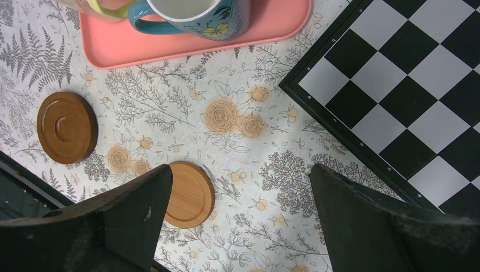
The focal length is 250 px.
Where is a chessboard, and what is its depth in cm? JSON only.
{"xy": [384, 79], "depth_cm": 23.4}
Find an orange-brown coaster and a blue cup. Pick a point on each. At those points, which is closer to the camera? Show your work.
Orange-brown coaster: at (67, 127), depth ≈ 36.9 cm
Blue cup: at (214, 19), depth ≈ 19.9 cm
Compare the depths: 19.9 < 36.9
Answer: blue cup
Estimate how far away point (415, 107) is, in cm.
22.9
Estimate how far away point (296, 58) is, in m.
0.274
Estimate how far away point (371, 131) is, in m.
0.242
